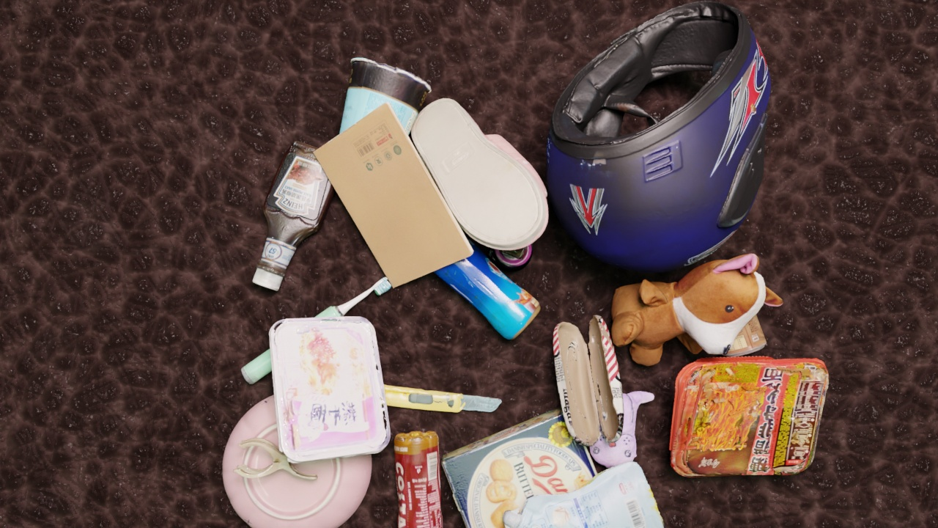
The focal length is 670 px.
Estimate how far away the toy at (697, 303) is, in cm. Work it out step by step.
Opposite edges: (611, 332), (782, 298)
Actual size ~ 21.5 cm
Size in the image = sqrt((782 - 611)**2 + (332 - 298)**2) = 174 px
Distance from the camera = focal length * actual size / size in the image = 670 * 21.5 / 174 = 82.8 cm
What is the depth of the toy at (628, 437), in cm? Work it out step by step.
Opposite edges: (650, 392), (604, 466)
Actual size ~ 11.3 cm
Size in the image = sqrt((650 - 604)**2 + (466 - 392)**2) = 87 px
Distance from the camera = focal length * actual size / size in the image = 670 * 11.3 / 87 = 87.0 cm
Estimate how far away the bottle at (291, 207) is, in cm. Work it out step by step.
Opposite edges: (315, 148), (260, 286)
Actual size ~ 19.7 cm
Size in the image = sqrt((315 - 260)**2 + (286 - 148)**2) = 149 px
Distance from the camera = focal length * actual size / size in the image = 670 * 19.7 / 149 = 88.6 cm
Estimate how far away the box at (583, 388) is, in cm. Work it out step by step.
Opposite edges: (592, 317), (613, 444)
Actual size ~ 16.3 cm
Size in the image = sqrt((613 - 592)**2 + (444 - 317)**2) = 129 px
Distance from the camera = focal length * actual size / size in the image = 670 * 16.3 / 129 = 84.7 cm
